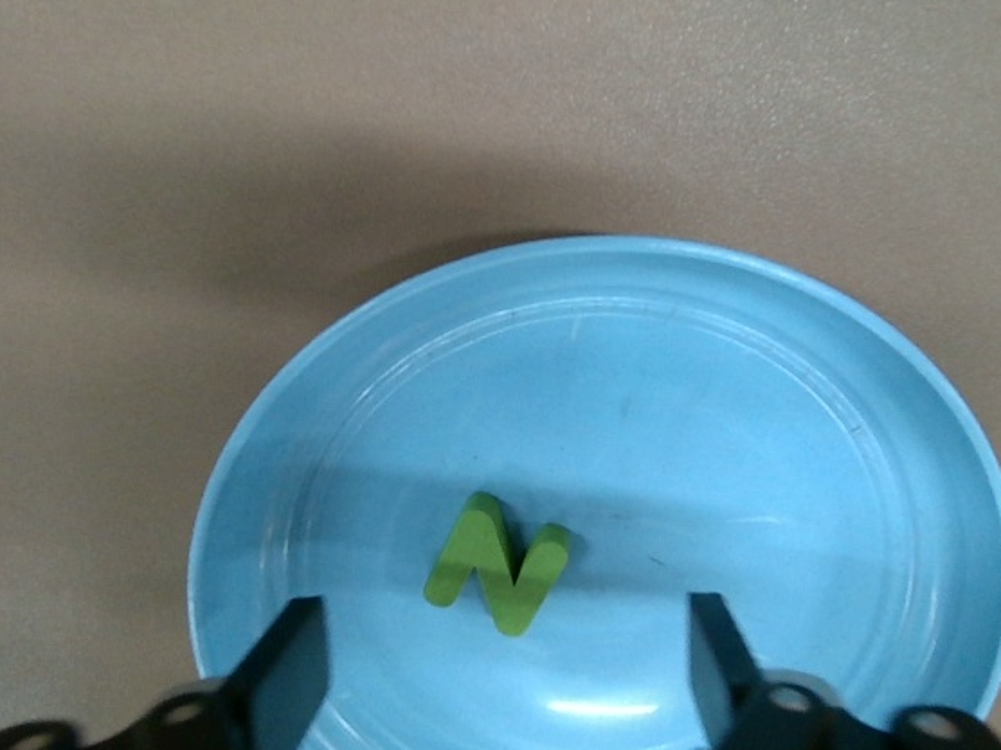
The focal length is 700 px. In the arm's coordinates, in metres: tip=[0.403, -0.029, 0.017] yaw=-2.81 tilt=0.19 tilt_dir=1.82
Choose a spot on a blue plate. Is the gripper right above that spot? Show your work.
Blue plate: pixel (731, 432)
Going straight down, the gripper lands at: (510, 587)
Error right in the image ≈ 0.055 m
Error up in the image ≈ 0.039 m
Image right, in the arm's axes = (cos(yaw), sin(yaw)) = (cos(-2.81), sin(-2.81)) = (-0.946, -0.326)
Image up, in the arm's axes = (-sin(yaw), cos(yaw)) = (0.326, -0.946)
Move = error right * image right + error up * image up = 0.055 * (-0.946, -0.326) + 0.039 * (0.326, -0.946) = (-0.039, -0.055) m
New position = tip + move = (0.403, -0.029) + (-0.039, -0.055) = (0.364, -0.084) m
Length of the move = sqrt((-0.039)^2 + (-0.055)^2) = 0.067 m
Lined up (within 0.02 m)? 0.067 >= 0.02, so no
